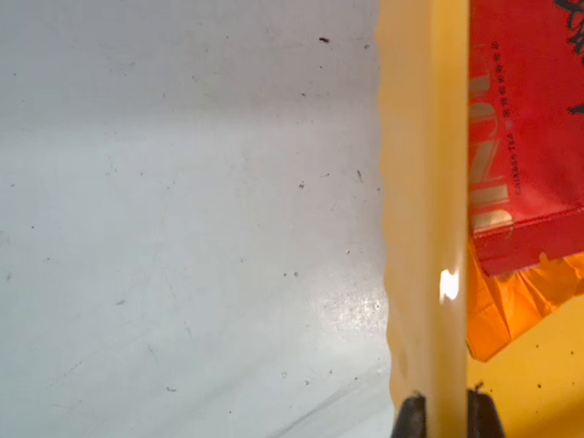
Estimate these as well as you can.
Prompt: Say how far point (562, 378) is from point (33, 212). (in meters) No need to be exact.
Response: 0.24

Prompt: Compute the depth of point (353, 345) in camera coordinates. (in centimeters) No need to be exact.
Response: 22

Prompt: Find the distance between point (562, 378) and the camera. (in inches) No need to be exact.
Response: 8

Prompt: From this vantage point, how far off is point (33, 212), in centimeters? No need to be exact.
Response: 21

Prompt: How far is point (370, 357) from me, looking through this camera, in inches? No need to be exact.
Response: 9

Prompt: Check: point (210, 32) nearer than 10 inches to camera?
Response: Yes

